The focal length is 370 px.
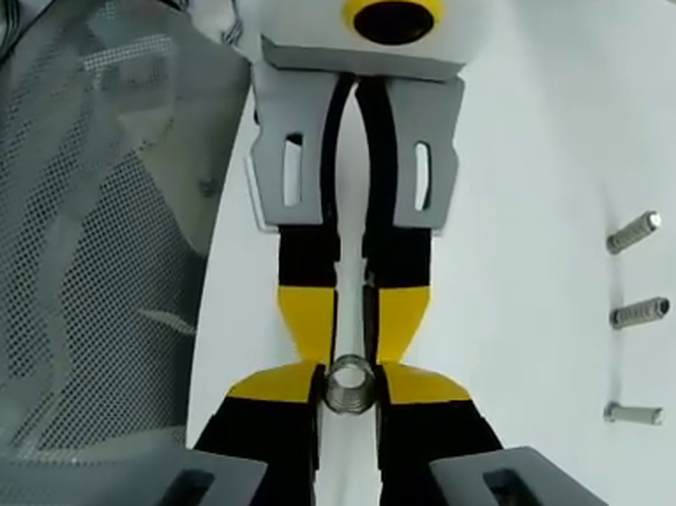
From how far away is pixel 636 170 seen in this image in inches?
10.24

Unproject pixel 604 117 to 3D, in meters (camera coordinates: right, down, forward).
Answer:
(0.260, -0.122, 0.277)

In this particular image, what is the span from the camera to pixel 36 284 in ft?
0.577

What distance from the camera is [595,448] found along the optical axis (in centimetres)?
20.2

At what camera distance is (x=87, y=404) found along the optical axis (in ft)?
0.633

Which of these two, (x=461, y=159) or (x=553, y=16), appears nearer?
(x=461, y=159)

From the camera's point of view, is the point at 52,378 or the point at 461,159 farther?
the point at 461,159

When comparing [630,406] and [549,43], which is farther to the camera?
[549,43]

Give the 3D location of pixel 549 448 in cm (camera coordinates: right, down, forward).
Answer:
(14.7, 14.5, 20.8)

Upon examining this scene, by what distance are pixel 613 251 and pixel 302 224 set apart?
0.843ft

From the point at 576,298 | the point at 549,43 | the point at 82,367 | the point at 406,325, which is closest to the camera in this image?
the point at 406,325

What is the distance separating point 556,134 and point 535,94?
47 mm

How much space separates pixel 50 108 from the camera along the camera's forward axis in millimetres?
182

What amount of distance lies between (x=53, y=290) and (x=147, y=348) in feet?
0.278

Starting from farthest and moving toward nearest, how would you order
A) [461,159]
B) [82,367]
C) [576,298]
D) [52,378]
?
[461,159] → [576,298] → [82,367] → [52,378]

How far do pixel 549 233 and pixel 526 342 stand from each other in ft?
0.279

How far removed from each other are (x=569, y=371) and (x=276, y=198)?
234 millimetres

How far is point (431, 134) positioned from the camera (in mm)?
136

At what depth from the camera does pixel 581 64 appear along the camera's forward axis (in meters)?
0.297

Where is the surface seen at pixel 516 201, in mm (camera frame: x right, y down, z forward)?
(136, -36, 261)

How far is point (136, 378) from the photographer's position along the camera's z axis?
23.4 centimetres

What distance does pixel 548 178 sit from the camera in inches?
10.41

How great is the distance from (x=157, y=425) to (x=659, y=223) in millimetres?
390
